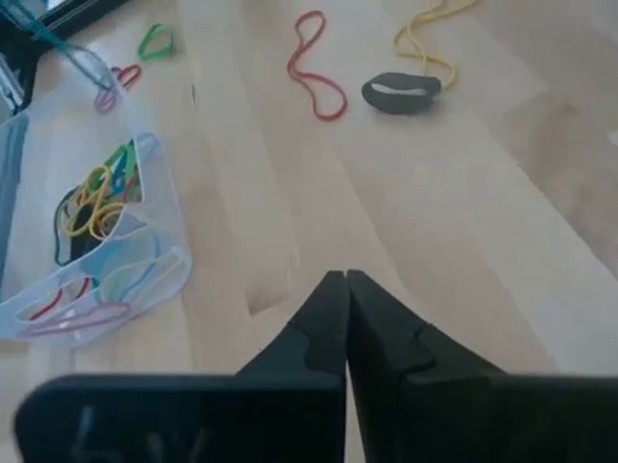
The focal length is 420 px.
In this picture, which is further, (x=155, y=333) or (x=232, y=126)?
(x=232, y=126)

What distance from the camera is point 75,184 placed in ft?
1.34

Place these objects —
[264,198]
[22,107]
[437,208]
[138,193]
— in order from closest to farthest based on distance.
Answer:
1. [437,208]
2. [264,198]
3. [138,193]
4. [22,107]

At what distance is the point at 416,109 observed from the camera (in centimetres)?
29.7

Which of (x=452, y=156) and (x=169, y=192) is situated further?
(x=169, y=192)

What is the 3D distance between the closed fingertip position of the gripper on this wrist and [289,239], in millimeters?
176

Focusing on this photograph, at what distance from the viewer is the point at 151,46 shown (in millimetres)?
493

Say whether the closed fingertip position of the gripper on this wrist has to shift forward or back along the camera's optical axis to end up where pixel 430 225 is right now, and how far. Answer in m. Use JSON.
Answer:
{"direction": "forward", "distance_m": 0.142}

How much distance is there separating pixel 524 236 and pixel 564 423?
8.54 inches

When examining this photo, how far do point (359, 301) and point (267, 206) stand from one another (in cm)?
22.4

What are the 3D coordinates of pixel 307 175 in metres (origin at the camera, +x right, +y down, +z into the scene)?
(-0.002, -0.041, 0.306)

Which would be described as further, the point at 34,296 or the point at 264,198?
the point at 264,198

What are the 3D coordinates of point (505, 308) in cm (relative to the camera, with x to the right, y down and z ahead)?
(10.0, 3.9, 21.4)

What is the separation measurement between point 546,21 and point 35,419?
365 millimetres

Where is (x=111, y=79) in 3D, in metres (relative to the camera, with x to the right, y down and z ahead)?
(-0.235, -0.181, 0.490)

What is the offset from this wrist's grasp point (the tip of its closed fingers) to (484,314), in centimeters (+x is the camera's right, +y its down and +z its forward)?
(8.2, 2.4, 10.7)

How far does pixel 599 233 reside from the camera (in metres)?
0.22

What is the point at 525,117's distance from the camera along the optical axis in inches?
10.43

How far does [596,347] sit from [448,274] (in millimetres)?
74

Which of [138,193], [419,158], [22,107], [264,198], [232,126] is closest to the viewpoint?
[419,158]

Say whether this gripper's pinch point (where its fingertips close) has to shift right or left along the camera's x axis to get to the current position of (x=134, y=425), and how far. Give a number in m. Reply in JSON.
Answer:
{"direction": "left", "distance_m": 0.023}

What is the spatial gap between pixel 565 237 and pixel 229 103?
0.29 m

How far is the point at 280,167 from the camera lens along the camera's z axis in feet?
1.05

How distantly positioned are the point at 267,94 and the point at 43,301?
23.9 cm

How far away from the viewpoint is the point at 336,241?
269 mm

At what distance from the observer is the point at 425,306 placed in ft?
0.75

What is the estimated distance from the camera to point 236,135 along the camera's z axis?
0.36m
